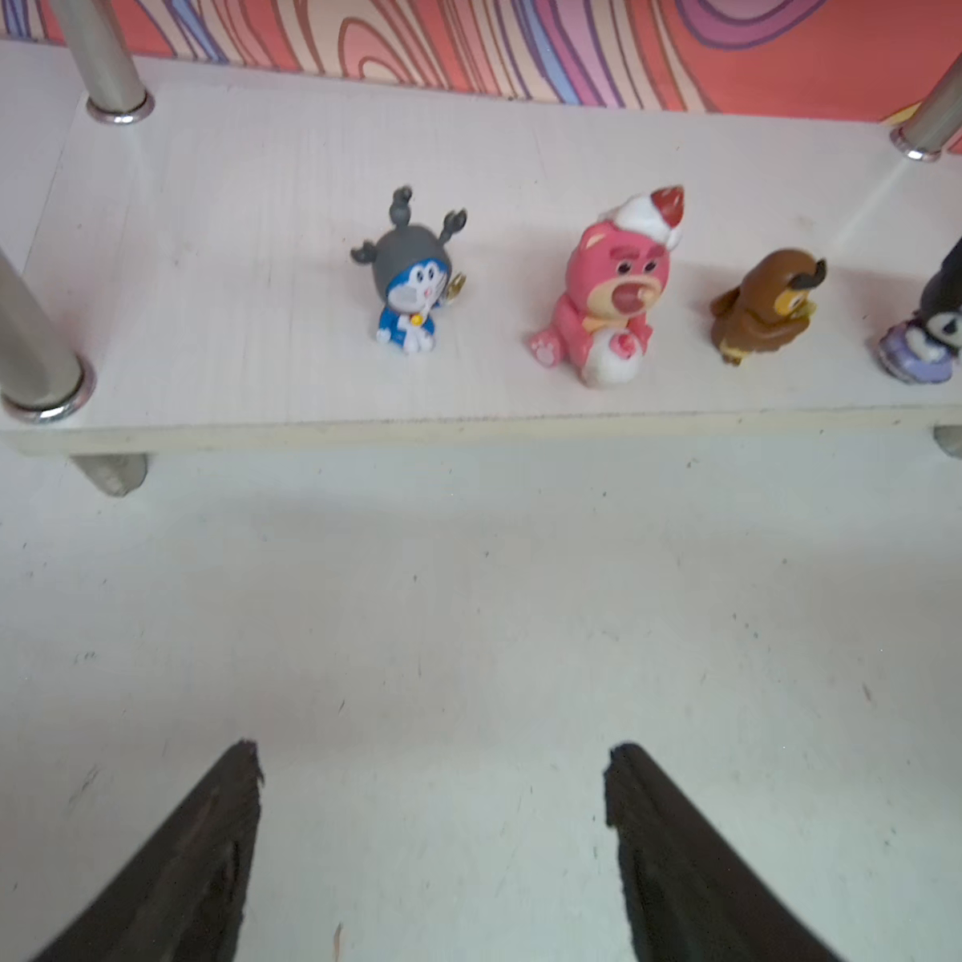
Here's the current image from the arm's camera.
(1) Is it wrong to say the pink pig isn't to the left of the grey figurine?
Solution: no
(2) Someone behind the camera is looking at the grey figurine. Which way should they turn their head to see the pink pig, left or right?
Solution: right
